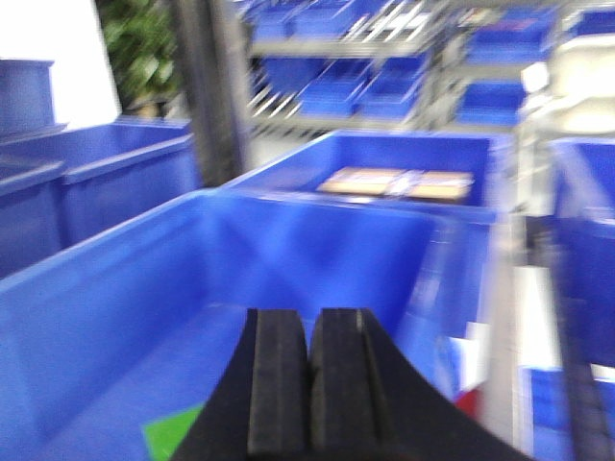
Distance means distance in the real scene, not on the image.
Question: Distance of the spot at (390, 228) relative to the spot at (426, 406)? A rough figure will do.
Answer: 444 mm.

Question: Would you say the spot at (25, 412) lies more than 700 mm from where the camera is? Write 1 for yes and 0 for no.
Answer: 0

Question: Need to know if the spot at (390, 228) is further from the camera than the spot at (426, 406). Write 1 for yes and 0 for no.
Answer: 1

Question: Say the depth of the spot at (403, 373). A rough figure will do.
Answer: 90 mm.

